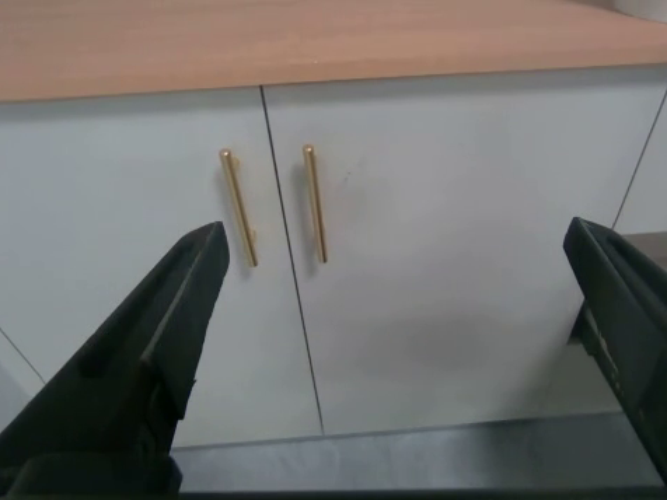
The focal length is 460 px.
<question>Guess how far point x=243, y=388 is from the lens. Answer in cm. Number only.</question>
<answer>73.0</answer>
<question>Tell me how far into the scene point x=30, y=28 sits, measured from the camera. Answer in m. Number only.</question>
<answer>0.548</answer>
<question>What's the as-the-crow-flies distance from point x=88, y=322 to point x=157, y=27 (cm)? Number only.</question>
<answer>37.0</answer>
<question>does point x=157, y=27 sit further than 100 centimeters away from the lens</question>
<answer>no</answer>
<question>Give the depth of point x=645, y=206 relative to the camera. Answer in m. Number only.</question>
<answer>0.530</answer>
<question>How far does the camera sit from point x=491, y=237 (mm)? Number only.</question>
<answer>548</answer>
